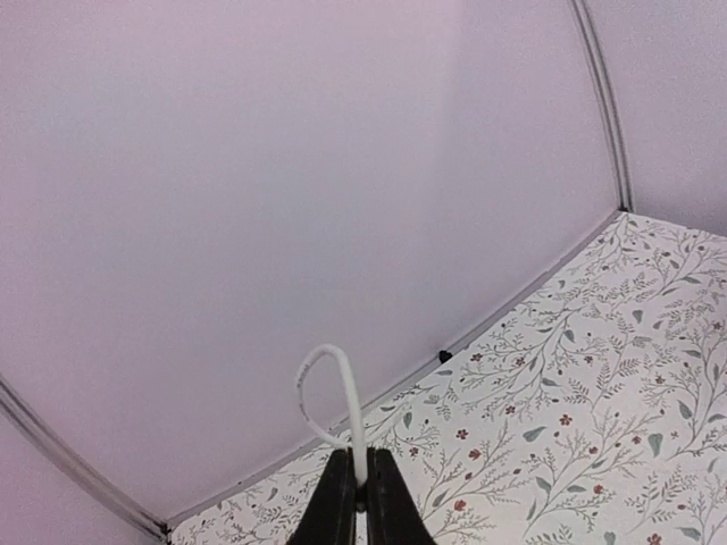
Measure how much further back point (418, 174) is relative to point (135, 337).
Answer: I'd say 0.093 m.
Measure how much further back point (419, 278) is relative to point (377, 28).
Answer: I'd say 0.132 m.
Quick one: point (433, 341) or point (461, 67), which is farther out from the camera?
Answer: The farther one is point (433, 341).
Estimate the distance from the camera to point (423, 285).
Answer: 0.605 m, roughly.
